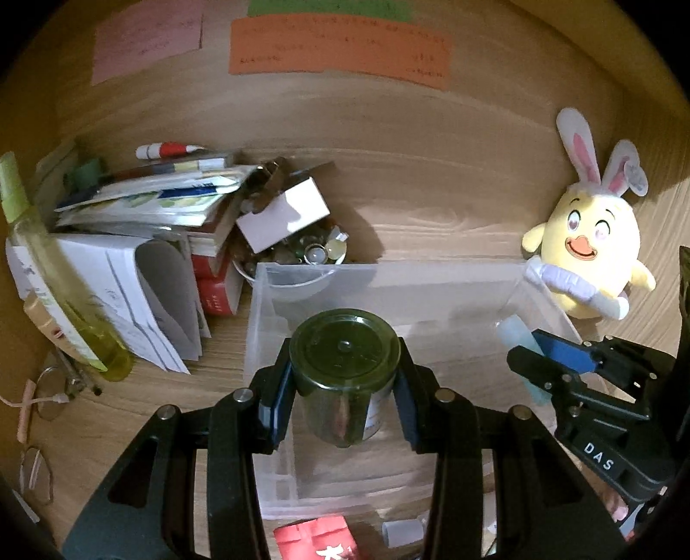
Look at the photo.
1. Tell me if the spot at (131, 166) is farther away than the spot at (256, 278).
yes
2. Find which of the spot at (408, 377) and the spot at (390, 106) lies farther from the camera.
That's the spot at (390, 106).
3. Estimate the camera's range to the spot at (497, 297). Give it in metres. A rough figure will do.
That's 0.25 m.
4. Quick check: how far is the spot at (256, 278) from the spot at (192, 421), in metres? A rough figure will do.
Best guess: 0.12 m.
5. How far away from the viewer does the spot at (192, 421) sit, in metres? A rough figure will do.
Around 0.07 m.
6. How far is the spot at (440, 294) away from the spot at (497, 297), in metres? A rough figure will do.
About 0.08 m, straight-line.
